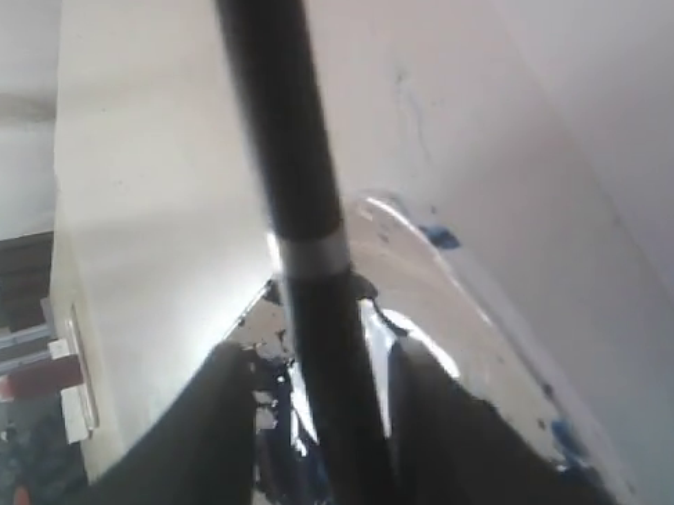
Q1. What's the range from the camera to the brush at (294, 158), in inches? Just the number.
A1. 3.2

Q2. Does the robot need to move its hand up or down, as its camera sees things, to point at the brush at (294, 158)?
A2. up

